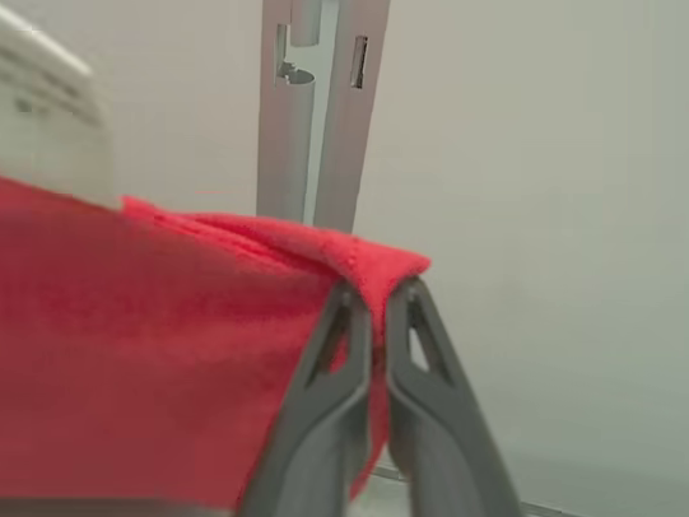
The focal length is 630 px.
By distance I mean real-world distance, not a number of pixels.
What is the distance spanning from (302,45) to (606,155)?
215 mm

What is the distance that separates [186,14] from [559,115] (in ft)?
0.821

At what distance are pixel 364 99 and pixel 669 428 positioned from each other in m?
0.390

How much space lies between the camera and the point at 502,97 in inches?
15.97

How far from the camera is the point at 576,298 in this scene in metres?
0.481

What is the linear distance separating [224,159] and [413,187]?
0.139m

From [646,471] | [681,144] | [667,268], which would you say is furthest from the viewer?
[646,471]

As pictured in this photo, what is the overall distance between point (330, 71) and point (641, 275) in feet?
0.890

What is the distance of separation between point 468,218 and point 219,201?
0.614 feet

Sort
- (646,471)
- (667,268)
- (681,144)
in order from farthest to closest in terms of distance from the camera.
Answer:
1. (646,471)
2. (667,268)
3. (681,144)

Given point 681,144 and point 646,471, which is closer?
point 681,144

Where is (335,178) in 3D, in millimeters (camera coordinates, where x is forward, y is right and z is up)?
(458, -6, 58)

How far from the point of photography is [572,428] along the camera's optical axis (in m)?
0.557

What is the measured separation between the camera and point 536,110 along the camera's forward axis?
406 mm

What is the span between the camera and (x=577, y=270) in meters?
0.467

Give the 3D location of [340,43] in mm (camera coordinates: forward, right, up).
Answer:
(402, -2, 139)

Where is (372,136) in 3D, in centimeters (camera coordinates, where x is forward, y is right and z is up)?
(43.4, 2.0, 8.5)

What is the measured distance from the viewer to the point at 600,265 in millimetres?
462

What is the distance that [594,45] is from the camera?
1.238 feet

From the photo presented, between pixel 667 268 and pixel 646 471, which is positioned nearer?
pixel 667 268

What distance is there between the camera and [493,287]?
0.487 meters

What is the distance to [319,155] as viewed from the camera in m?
0.450
